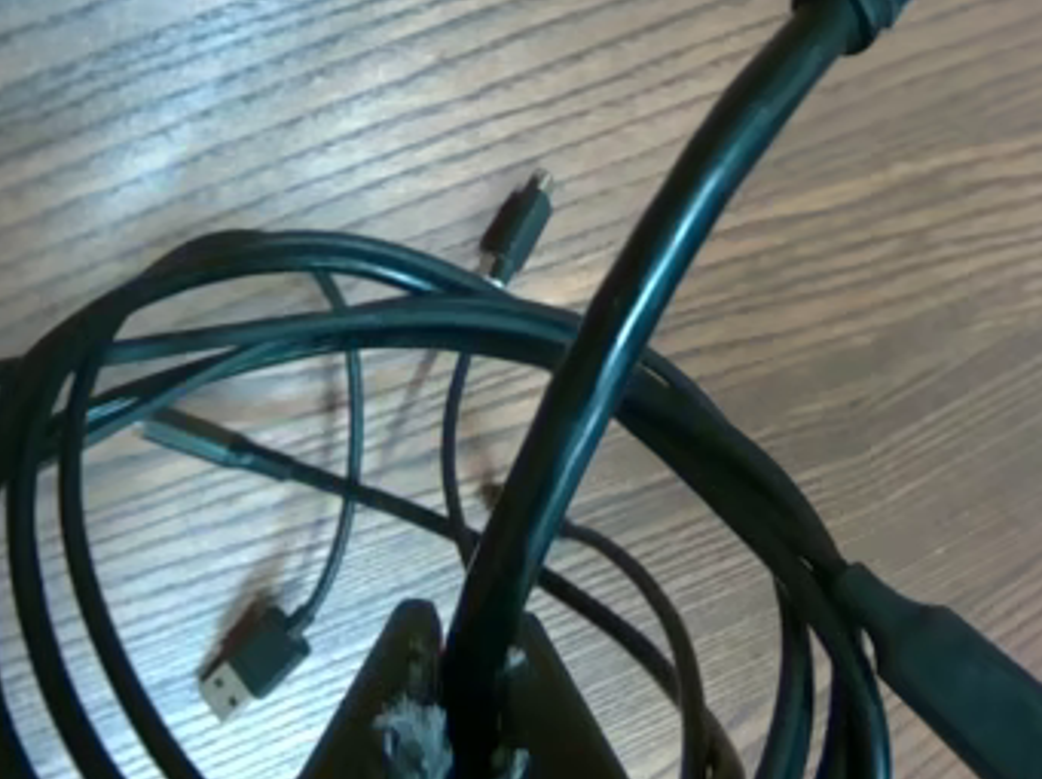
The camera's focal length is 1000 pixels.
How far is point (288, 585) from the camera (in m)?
0.27
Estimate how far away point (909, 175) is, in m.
0.33
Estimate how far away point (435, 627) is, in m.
0.09
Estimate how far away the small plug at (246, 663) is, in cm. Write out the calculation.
True span ≈ 3.0 cm
Opposite edges: (209, 701), (289, 621)
Apparent span = √((289 - 209)² + (701 - 621)²) = 113 px
Distance = focal length × true span / apparent span = 1000 × 3.0 / 113 = 26.5 cm
